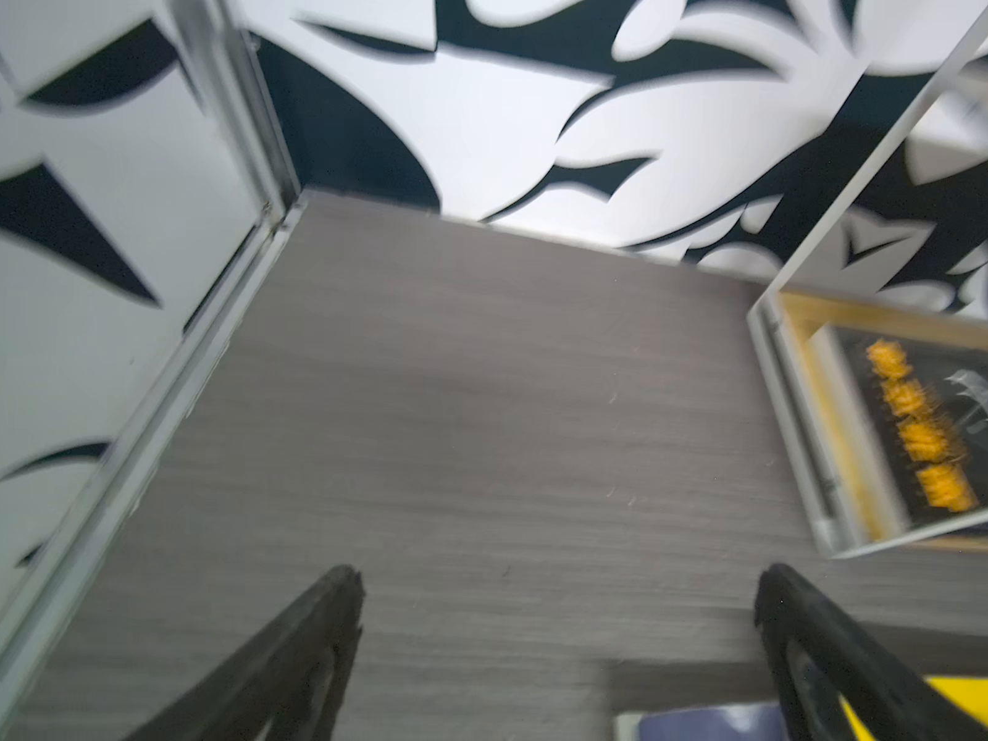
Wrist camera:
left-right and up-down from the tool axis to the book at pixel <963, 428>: right 29 cm, down 9 cm
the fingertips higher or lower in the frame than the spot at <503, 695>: higher
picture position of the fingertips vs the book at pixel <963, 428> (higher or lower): lower
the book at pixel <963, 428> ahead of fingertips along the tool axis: 17 cm
